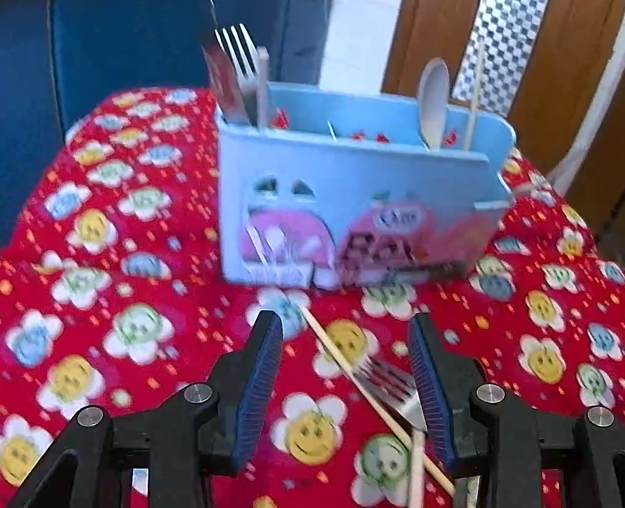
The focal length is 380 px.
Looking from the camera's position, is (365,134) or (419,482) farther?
(365,134)

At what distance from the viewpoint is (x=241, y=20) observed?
35.24 inches

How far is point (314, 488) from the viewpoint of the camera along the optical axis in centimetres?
15.3

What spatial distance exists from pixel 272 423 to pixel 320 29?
60.86 inches

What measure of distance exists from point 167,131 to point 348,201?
0.266 m

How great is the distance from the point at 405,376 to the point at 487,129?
18.0cm

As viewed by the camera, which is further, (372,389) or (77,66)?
(77,66)

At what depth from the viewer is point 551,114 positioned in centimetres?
122.3

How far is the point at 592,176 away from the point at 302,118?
1.336 metres

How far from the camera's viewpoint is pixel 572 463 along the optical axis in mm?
59

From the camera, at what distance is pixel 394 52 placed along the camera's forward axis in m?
1.367

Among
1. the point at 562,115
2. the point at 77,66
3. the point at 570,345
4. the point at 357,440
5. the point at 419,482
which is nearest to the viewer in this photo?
the point at 419,482

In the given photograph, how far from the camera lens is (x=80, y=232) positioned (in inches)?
9.96

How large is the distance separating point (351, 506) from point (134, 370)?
131mm

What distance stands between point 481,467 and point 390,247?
169mm

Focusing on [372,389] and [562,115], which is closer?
[372,389]

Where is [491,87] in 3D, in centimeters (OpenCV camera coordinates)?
(72.0, -67.3, 129.3)

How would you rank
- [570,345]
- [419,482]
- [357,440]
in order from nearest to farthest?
[419,482] → [357,440] → [570,345]

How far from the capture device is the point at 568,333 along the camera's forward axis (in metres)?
0.230

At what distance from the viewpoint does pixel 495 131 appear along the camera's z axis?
0.773 feet

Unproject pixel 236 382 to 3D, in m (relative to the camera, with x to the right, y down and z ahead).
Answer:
(-0.019, 0.032, 0.088)

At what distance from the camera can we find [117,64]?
614mm

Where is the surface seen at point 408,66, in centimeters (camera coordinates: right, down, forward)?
(39.0, -77.5, 138.4)
